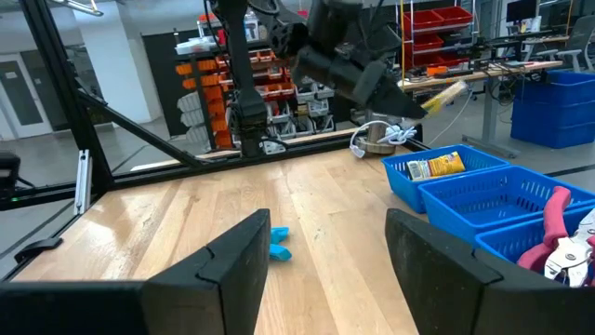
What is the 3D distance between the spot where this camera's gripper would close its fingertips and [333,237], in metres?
0.32

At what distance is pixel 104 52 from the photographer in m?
4.02

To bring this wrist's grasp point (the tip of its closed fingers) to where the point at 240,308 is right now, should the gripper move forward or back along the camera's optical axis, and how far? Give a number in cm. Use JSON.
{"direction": "back", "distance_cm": 3.8}

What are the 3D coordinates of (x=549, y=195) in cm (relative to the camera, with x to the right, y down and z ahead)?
(30.7, 3.1, 36.4)

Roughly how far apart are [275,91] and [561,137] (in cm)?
252.4

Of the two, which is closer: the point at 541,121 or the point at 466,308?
the point at 466,308

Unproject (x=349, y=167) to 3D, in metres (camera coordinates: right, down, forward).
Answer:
(0.107, -0.005, 0.646)

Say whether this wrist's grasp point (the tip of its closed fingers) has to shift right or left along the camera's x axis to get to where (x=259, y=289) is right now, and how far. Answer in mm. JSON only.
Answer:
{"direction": "left", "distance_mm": 22}

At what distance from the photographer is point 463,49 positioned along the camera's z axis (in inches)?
117.30

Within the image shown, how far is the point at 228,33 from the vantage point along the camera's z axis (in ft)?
2.09

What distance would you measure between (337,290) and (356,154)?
1.297 ft

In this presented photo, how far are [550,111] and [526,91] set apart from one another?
0.28 m

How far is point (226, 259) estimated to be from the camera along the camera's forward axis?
6.7cm

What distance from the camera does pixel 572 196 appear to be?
33.6cm

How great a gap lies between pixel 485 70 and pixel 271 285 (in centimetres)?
261.2

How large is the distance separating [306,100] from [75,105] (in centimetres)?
184.8

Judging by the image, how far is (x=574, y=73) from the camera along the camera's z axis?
98.12 inches

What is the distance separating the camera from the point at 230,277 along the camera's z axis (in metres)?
0.06

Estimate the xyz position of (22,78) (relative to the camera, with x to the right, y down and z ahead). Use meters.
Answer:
(-3.599, -1.192, 3.885)

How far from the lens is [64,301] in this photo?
1.39 inches

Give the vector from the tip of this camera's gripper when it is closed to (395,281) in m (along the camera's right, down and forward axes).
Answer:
(0.093, 0.101, 0.213)

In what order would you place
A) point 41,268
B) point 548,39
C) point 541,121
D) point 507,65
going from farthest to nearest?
1. point 548,39
2. point 541,121
3. point 507,65
4. point 41,268

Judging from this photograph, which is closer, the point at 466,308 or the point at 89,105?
the point at 466,308

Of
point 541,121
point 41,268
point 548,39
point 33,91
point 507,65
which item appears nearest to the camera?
point 41,268

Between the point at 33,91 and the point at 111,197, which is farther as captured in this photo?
the point at 33,91

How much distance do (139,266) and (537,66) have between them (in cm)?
277.3

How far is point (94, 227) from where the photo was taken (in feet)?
1.77
